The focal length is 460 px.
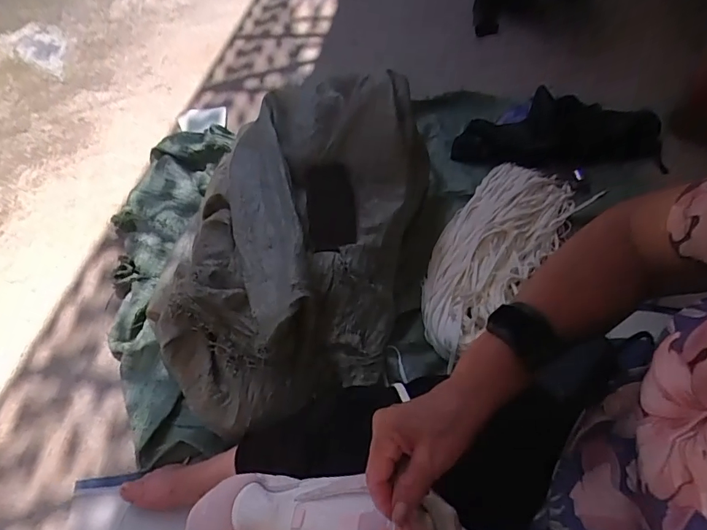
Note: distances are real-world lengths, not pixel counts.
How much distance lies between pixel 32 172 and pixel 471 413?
147.1cm

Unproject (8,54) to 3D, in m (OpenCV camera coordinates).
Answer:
(-1.310, -0.797, 1.758)

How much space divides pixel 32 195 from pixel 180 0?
47.40 inches

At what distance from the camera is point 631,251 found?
0.37 metres

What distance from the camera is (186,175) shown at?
4.090 feet

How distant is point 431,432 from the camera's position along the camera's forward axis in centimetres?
34.1

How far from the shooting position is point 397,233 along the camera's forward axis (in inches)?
34.42

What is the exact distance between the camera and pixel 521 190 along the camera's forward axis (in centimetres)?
104.3

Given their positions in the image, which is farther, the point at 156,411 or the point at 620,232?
the point at 156,411

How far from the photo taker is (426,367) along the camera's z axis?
0.83 metres

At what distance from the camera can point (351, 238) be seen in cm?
89.4

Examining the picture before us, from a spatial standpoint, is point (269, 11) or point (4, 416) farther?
point (269, 11)

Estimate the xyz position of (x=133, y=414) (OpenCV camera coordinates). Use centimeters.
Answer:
(-40.8, 27.8, 86.0)

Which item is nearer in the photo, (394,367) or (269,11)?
(394,367)

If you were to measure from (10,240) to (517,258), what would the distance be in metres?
1.23

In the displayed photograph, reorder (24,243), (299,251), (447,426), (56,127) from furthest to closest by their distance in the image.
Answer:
(56,127), (24,243), (299,251), (447,426)

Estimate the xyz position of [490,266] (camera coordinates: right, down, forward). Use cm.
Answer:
(27.7, 0.3, 94.1)

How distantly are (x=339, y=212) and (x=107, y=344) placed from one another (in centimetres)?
56.2

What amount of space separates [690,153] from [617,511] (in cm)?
104.8

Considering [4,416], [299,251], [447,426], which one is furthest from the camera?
[4,416]

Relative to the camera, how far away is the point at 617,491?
0.32 metres

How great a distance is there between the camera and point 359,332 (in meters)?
0.83

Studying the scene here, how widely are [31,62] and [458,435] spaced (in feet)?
6.80
